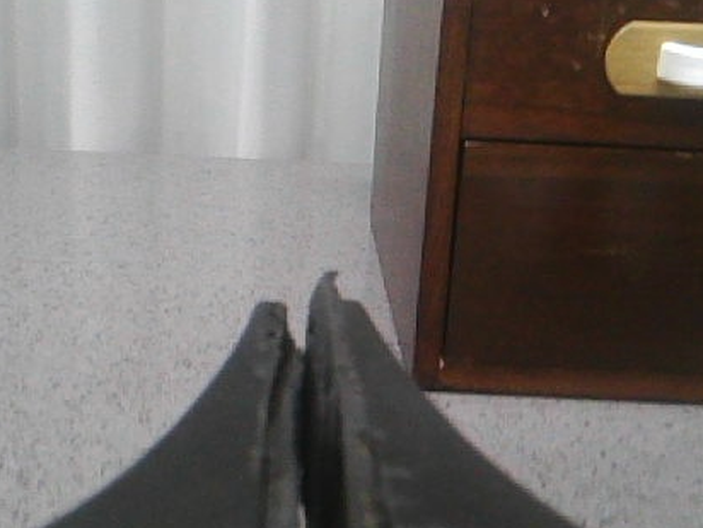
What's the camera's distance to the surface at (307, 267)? Estimated at 21.0 in.
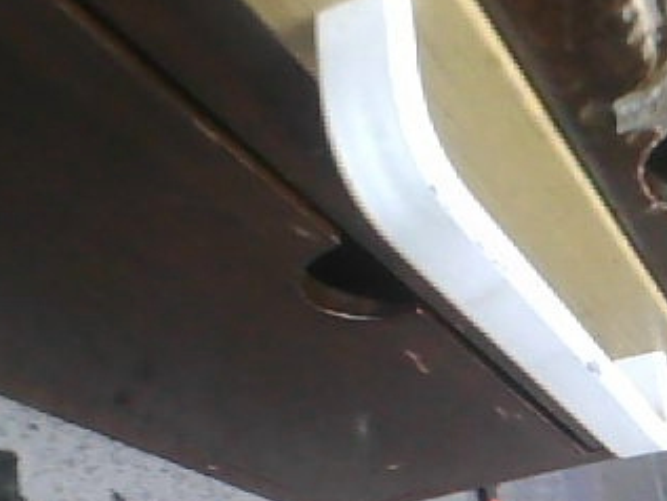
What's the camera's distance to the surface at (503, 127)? Estimated at 7.1 in.
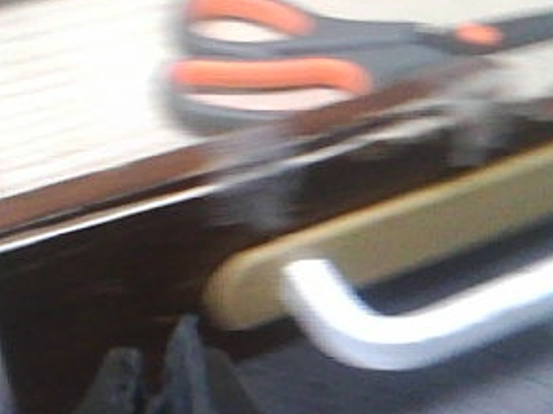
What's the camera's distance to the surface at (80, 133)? Estimated at 11.9 in.
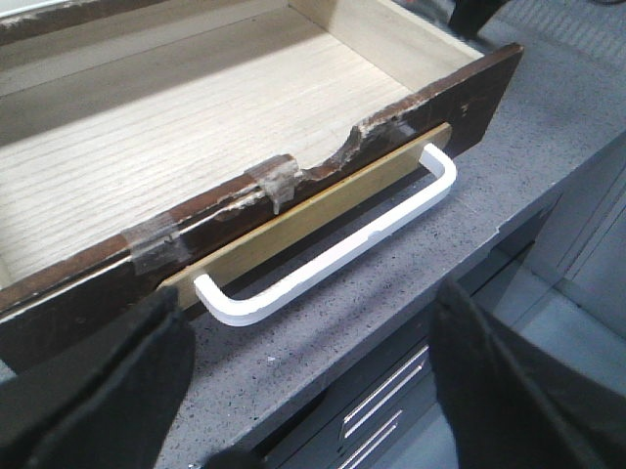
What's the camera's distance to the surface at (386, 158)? Estimated at 10.4 in.
